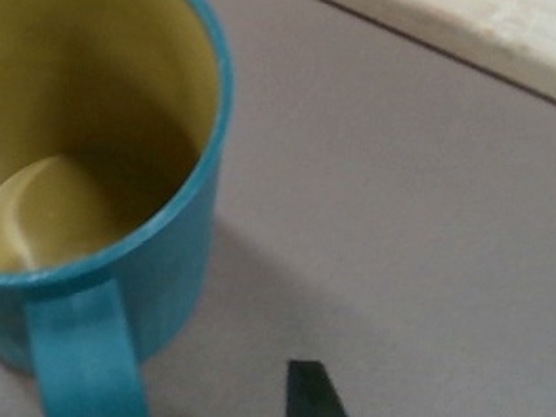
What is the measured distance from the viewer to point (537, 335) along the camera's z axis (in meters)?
0.230

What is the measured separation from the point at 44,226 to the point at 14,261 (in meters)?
0.014

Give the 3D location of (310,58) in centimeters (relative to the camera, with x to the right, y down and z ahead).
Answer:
(1.1, -5.4, 26.5)

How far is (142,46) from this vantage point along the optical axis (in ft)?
0.597

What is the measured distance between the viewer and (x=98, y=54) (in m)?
0.192

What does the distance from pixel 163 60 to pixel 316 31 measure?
0.102 meters

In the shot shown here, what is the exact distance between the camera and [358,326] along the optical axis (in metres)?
0.225

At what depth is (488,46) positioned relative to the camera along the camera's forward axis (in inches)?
10.29

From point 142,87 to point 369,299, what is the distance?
9.2 cm

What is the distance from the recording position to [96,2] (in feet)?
0.562

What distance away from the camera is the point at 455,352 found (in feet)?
0.738

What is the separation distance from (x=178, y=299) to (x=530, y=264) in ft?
0.370

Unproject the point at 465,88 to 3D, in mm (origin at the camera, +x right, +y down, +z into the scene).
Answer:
(63, -42, 265)

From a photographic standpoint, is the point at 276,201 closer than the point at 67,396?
No

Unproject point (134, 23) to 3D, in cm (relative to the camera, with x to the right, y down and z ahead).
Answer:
(-3.5, -4.5, 17.5)

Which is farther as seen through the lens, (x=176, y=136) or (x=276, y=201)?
(x=276, y=201)

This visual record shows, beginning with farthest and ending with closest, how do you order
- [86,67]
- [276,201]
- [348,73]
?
1. [348,73]
2. [276,201]
3. [86,67]

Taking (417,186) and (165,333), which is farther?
(417,186)

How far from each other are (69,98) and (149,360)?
0.079 meters

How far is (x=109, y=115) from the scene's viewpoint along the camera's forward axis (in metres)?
0.218

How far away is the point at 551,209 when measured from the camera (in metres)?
0.248

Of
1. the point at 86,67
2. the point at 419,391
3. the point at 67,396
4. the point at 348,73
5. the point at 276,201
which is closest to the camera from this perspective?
the point at 67,396

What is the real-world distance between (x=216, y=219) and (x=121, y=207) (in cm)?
3.0
